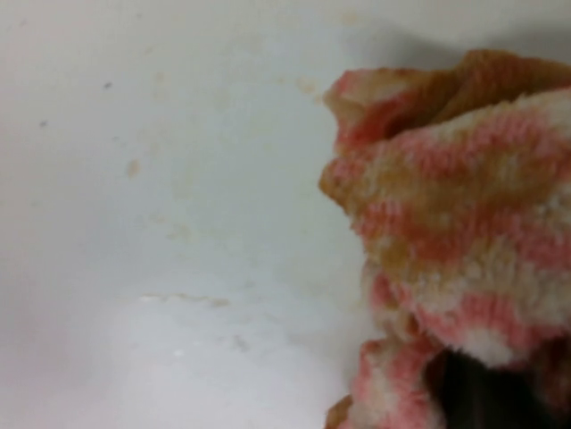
Tell me the distance from the viewpoint to the surface at (527, 388). Report lengths in centimeters. Format: JSON
Answer:
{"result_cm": 9}
Find the depth of the surface at (531, 348). Report lengths in centimeters. Format: JSON
Answer:
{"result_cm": 9}
Straight-line distance, the surface at (464, 330) to the surface at (569, 359)? Report lengths in centimeters. Format: JSON
Answer:
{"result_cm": 2}
